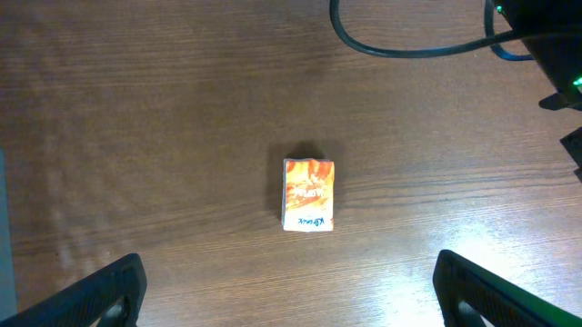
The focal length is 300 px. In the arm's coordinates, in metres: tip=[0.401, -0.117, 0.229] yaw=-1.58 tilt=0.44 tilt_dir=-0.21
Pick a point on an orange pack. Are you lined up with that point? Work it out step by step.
Orange pack: at (307, 187)
Spot straight below the gripper: (270, 189)
Offset right in the picture ≈ 0.037 m
Offset up in the picture ≈ 0.005 m
Picture right, in the arm's axes = (cos(yaw), sin(yaw)) = (cos(-1.58), sin(-1.58)) = (-0.009, -1.000)
Picture up, in the arm's axes = (-sin(yaw), cos(yaw)) = (1.000, -0.009)
Move = offset right × picture right + offset up × picture up = 0.037 × (-0.009, -1.000) + 0.005 × (1.000, -0.009) = (0.005, -0.037) m
New position = tip + move = (0.401, -0.117) + (0.005, -0.037) = (0.406, -0.154) m
Distance to move = √(0.005² + (-0.037)²) = 0.037 m
Lined up (within 0.02 m)? 0.037 ≥ 0.02, so no
